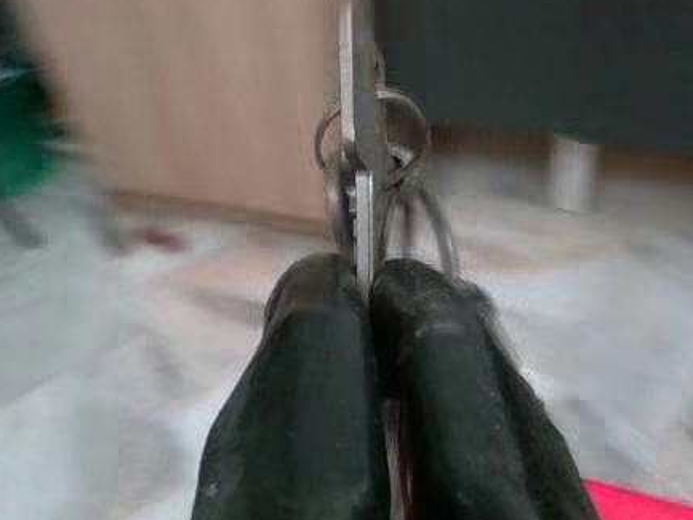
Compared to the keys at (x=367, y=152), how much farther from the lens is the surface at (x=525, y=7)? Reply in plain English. Something like 0.880 meters.
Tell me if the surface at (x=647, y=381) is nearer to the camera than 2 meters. yes
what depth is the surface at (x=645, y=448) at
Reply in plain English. 0.905 meters from the camera.
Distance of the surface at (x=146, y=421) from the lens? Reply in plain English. It's 0.989 meters away.
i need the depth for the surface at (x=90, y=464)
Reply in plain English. I'd estimate 0.940 meters.
